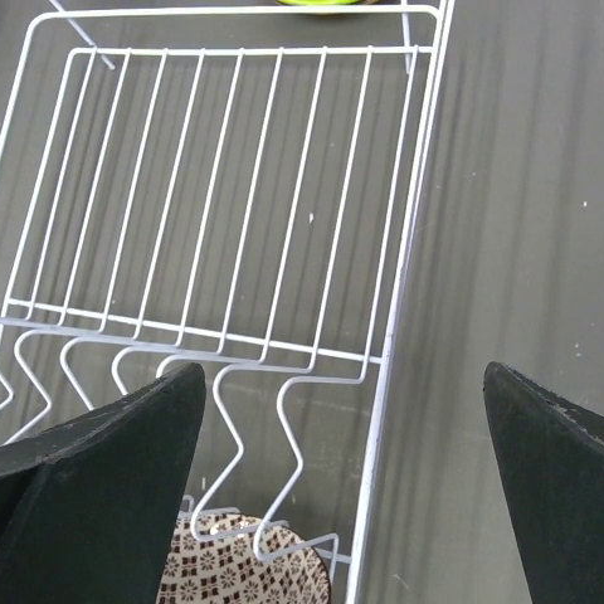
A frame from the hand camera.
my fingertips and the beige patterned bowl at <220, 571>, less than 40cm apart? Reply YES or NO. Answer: YES
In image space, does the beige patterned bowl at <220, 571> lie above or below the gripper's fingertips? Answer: below
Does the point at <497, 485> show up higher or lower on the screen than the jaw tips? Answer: lower
